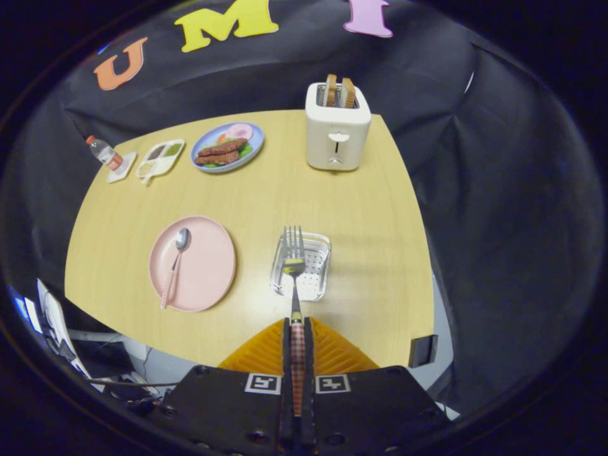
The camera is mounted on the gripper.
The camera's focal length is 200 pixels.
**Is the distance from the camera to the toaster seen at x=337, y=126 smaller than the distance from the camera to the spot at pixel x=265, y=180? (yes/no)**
yes

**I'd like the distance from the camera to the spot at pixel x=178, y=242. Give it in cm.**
36.9cm

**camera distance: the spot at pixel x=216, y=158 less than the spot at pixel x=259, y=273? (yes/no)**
no

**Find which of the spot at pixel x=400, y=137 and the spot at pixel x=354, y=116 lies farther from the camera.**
the spot at pixel x=400, y=137

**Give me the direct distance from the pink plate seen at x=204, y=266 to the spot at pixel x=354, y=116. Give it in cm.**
43.1cm

